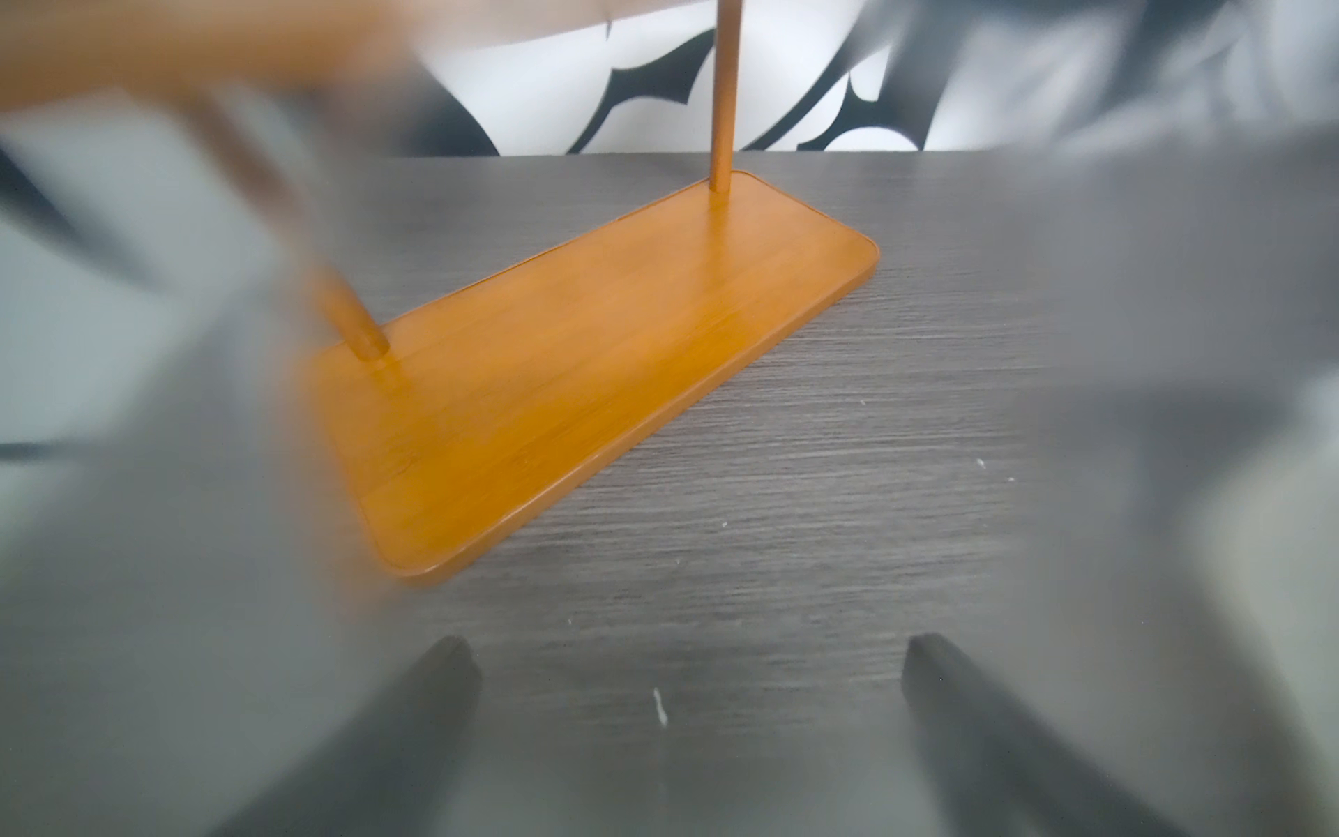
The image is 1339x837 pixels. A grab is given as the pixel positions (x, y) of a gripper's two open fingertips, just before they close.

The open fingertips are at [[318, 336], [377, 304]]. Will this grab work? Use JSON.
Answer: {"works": true}

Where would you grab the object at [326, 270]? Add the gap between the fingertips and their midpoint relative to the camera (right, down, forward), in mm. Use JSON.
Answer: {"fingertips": [[315, 342], [391, 308]], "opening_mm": 35, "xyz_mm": [-155, -38, 226]}

